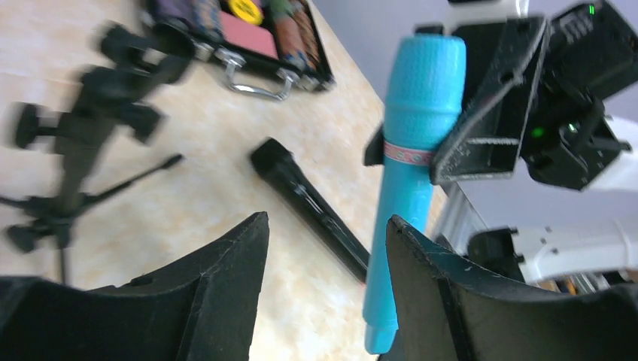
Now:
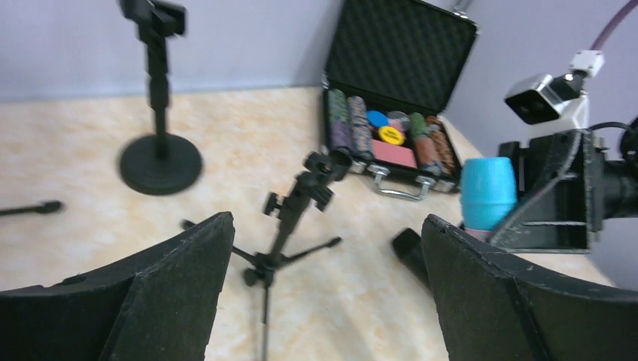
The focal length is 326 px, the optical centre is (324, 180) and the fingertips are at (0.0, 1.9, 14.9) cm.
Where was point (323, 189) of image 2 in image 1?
[141, 105]
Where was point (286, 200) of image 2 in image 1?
[64, 121]
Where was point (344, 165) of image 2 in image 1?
[183, 57]
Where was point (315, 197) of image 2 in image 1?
[127, 120]
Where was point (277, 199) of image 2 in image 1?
[41, 118]
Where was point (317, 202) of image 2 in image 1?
[134, 130]
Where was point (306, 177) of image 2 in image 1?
[103, 80]
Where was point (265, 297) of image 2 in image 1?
[61, 260]
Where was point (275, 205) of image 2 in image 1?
[39, 130]
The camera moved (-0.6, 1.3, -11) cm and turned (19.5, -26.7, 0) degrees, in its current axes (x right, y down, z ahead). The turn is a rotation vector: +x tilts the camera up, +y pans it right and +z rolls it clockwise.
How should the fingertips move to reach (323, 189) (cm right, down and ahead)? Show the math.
In image 1: (141, 105)
Lens distortion: small
With the camera's turn undone = (141, 105) rotated by (-19.5, 26.7, 0) degrees = (312, 222)
Shift in y = 222 - 189 = 33 px
Pixels from centre = 222 - 180 = 42 px
Depth = (focal length × move down - pixels from centre × move ahead) / shift = (326 × 1.3 - 42 × (-11)) / 33 = (423.8 - (-462)) / 33 = 885.8 / 33 = 26.8 cm
Right of the camera = (x - centre x) × depth / focal length = (323 - 324) × 26.8 / 326 = -0.1 cm
Down from the camera = (y - centre y) × depth / focal length = (189 - 180) × 26.8 / 326 = 0.7 cm
From the fingertips = (right, down, depth) - fingertips = (-0.1, 0.7, 26.8) - (0.0, 1.9, 14.9) = (-0.1, -1.2, 11.9) cm
If I closed now, would that point be between the fingertips? no
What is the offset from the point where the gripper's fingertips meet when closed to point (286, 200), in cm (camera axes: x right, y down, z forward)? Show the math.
In image 1: (64, 121)
Lens distortion: small
With the camera's turn undone = (64, 121) rotated by (-19.5, 26.7, 0) degrees = (256, 236)
Shift in y = 236 - 200 = 36 px
Pixels from centre = 236 - 180 = 56 px
Depth = (focal length × move down - pixels from centre × move ahead) / shift = (326 × 1.3 - 56 × (-11)) / 36 = (423.8 - (-616)) / 36 = 1039.8 / 36 = 28.9 cm
Right of the camera = (x - centre x) × depth / focal length = (286 - 324) × 28.9 / 326 = -3.4 cm
Down from the camera = (y - centre y) × depth / focal length = (200 - 180) × 28.9 / 326 = 1.8 cm
From the fingertips = (right, down, depth) - fingertips = (-3.4, 1.8, 28.9) - (0.0, 1.9, 14.9) = (-3.4, -0.1, 14.0) cm
If I closed now, would that point be between the fingertips? no
